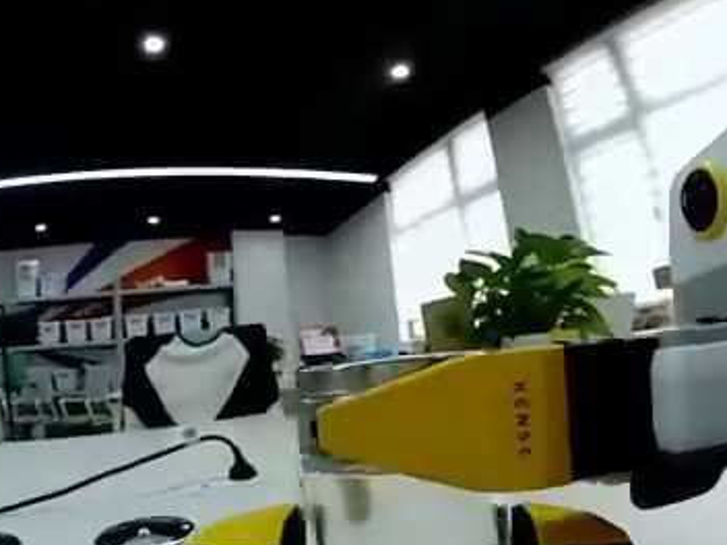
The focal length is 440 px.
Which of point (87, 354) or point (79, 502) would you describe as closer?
point (79, 502)

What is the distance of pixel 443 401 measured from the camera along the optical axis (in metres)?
0.072

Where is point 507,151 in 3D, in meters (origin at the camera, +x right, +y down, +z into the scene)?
(1.050, -0.926, 3.051)

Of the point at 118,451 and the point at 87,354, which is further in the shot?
the point at 87,354

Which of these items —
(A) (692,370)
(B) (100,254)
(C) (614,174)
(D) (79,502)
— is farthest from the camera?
(B) (100,254)

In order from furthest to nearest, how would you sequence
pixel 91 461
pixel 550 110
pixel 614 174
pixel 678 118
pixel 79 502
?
pixel 550 110 → pixel 614 174 → pixel 678 118 → pixel 91 461 → pixel 79 502

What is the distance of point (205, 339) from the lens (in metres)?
1.225

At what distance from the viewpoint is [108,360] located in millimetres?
4259

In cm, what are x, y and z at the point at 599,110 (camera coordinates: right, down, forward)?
(145.7, -107.5, 233.5)

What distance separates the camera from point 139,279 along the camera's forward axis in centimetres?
491.1

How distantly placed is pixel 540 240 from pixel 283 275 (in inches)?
187.65

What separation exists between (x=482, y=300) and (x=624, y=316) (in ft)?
1.996

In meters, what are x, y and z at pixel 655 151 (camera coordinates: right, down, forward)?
(1.629, -0.742, 2.007)

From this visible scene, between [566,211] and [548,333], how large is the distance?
2.018 meters

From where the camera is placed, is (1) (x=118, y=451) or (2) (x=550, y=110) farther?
(2) (x=550, y=110)

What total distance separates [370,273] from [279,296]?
1.207m

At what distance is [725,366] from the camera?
2.26 inches

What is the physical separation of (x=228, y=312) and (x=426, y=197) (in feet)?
8.761

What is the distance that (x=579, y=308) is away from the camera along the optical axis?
85.6 centimetres

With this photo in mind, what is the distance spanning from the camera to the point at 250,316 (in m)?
5.103

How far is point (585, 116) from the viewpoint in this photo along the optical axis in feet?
8.004

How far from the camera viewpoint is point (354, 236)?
538.2 cm

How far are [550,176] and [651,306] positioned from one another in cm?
139.7
